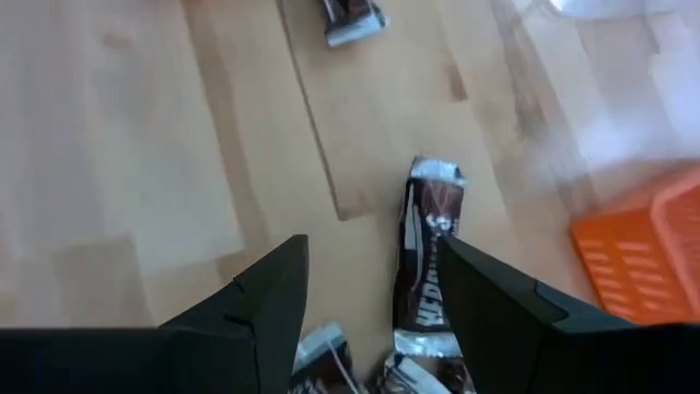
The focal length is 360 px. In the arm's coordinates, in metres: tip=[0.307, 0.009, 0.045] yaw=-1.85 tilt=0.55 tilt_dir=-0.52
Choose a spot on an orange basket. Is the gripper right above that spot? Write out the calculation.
Orange basket: pixel (638, 239)
Spot straight below the gripper: (353, 256)
Offset right in the picture ≈ 0.114 m
Offset up in the picture ≈ 0.008 m
Picture right, in the arm's axes = (cos(yaw), sin(yaw)) = (cos(-1.85), sin(-1.85)) = (-0.276, -0.961)
Picture up, in the arm's axes = (-sin(yaw), cos(yaw)) = (0.961, -0.276)
Move = offset right × picture right + offset up × picture up = 0.114 × (-0.276, -0.961) + 0.008 × (0.961, -0.276) = (-0.024, -0.112) m
Target = tip + move = (0.307, 0.009) + (-0.024, -0.112) = (0.283, -0.103) m
Length of the move = √((-0.024)² + (-0.112)²) = 0.115 m
Lined up (within 0.02 m)? 0.115 ≥ 0.02, so no
